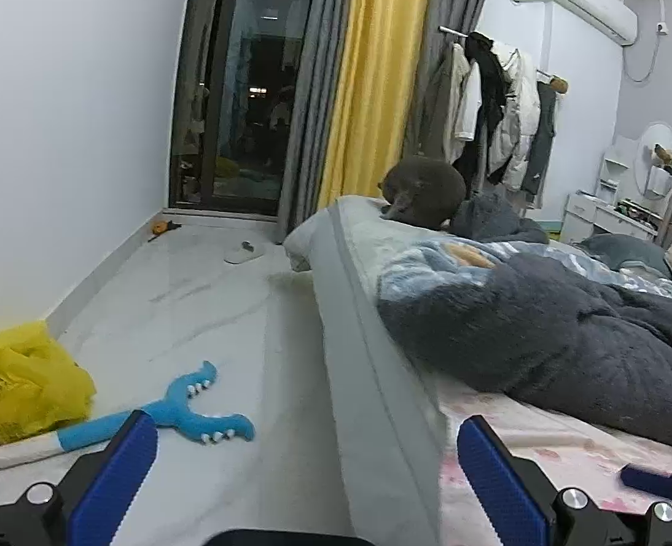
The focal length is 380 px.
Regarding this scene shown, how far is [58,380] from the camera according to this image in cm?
65.7

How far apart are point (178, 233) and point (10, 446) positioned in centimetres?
157.9

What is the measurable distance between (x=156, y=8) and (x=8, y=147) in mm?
1166

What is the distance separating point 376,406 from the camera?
488 millimetres

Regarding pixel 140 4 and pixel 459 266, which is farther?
pixel 140 4

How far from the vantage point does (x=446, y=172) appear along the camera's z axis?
1080 millimetres

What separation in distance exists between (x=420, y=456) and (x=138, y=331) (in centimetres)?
104.2

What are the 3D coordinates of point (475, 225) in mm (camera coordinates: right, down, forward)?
(342, -122, 886)

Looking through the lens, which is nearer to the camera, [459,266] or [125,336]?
[459,266]

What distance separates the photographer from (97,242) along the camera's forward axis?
1.267 metres

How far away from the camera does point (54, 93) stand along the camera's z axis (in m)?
0.773

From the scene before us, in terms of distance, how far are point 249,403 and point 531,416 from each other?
0.736 metres

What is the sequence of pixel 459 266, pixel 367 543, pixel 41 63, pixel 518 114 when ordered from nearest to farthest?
pixel 367 543 → pixel 459 266 → pixel 41 63 → pixel 518 114

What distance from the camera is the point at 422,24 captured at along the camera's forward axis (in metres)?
1.724

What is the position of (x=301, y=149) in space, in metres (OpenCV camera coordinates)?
(-0.170, -0.641, 1.884)

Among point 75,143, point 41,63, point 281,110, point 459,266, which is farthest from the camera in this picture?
point 281,110

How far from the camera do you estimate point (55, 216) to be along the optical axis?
925 millimetres

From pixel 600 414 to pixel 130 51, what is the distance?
1.799 metres

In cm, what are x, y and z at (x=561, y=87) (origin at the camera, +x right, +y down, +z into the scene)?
(142.5, -119.1, 185.9)

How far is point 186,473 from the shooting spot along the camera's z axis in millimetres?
666

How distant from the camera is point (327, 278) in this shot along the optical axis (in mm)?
1001

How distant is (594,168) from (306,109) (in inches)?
81.80

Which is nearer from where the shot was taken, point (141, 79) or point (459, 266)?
point (459, 266)
